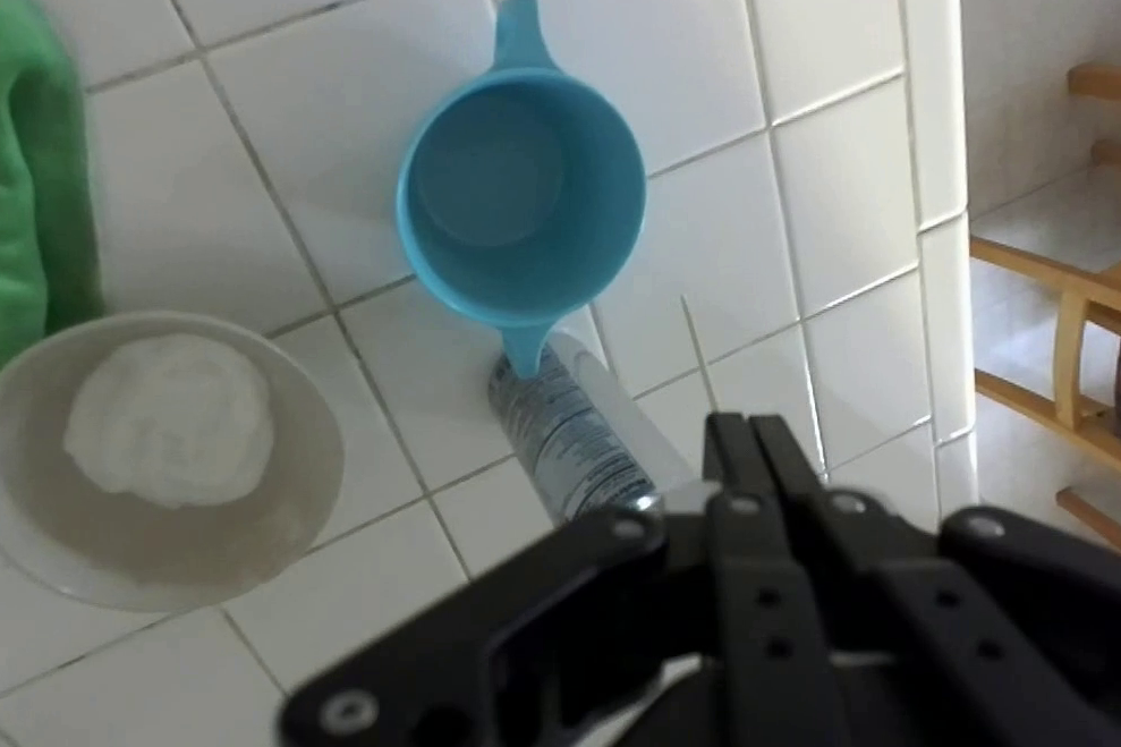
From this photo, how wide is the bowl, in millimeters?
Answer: 102 mm
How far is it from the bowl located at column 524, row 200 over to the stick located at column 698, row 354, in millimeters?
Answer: 131 mm
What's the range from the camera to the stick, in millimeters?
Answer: 442 mm
